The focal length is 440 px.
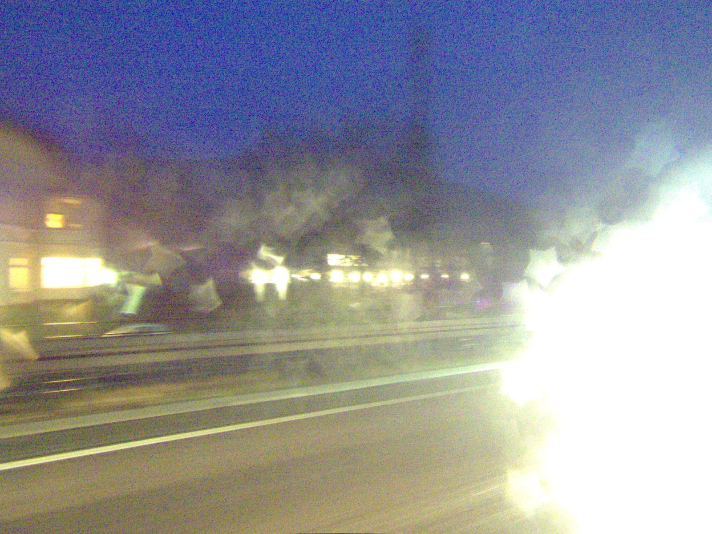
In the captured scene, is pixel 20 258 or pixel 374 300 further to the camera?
pixel 374 300

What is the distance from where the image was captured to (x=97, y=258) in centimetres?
3782

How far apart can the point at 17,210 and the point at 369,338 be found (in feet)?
103

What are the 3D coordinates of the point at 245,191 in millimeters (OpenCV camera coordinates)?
(-8651, -5667, 34098)

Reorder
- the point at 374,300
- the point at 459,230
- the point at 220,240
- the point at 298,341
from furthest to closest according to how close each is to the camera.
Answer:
the point at 459,230
the point at 374,300
the point at 220,240
the point at 298,341

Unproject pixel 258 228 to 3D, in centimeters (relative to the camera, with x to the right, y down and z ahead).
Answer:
(-741, -281, 3310)

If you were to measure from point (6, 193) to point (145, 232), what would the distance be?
7.92 metres

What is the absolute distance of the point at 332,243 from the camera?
1558 inches

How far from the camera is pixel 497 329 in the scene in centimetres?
808

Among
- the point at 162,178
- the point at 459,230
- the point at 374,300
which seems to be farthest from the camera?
the point at 459,230

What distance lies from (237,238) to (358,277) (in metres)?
11.6

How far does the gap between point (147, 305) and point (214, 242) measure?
23.3 ft

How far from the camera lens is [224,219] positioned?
33.7 meters

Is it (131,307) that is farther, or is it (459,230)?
(459,230)

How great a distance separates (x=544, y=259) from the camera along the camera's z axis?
236ft

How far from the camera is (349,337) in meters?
6.34

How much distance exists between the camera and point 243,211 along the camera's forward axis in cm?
3136

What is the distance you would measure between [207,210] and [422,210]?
19.1 m

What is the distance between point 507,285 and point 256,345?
50450 millimetres

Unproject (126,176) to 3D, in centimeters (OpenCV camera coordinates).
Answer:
(-1558, -591, 2936)

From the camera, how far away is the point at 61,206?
36.4 meters

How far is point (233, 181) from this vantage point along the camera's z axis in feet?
109
